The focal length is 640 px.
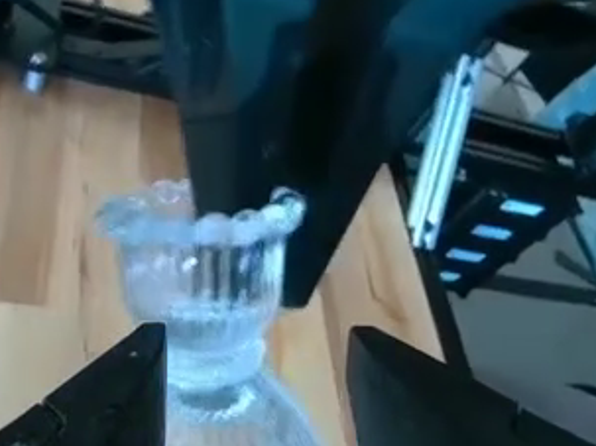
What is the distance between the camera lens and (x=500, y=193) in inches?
26.33

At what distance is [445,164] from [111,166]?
272 mm

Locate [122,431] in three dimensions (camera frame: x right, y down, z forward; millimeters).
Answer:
(-19, 23, 68)

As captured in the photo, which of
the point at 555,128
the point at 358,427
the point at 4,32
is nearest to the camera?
the point at 358,427

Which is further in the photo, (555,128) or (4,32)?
(555,128)

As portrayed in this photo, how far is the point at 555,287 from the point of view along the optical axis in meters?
2.128

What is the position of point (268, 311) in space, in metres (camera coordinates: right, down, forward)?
(-0.006, 0.017, 0.123)

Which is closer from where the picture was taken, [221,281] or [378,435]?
[378,435]

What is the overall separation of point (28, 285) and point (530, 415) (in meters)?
0.339

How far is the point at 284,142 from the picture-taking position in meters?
0.117

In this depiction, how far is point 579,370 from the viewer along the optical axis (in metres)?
1.932

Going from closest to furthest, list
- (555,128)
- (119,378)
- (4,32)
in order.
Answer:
1. (119,378)
2. (4,32)
3. (555,128)

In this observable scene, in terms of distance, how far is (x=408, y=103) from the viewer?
12.2 centimetres

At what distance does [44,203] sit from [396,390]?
36.2cm

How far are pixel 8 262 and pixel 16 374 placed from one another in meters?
0.073

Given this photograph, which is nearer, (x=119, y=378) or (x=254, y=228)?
(x=119, y=378)

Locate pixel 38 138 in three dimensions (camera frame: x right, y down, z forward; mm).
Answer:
(-183, -60, 430)

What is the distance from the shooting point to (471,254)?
29.03 inches

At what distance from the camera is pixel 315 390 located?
0.411 meters

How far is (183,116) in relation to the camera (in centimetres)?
12.4

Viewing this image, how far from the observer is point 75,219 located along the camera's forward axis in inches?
15.91

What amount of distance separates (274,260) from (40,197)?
0.327m

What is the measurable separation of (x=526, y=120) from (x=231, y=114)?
66.2 centimetres
